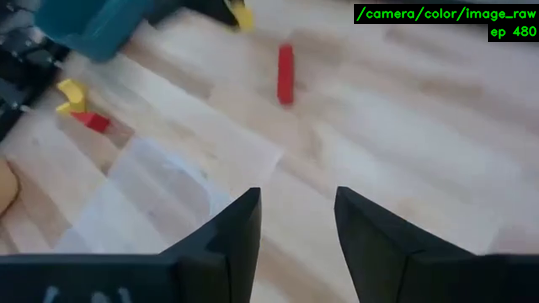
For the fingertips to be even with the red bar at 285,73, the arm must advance 264 mm.
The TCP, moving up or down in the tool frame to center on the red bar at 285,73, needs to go 29 mm up.
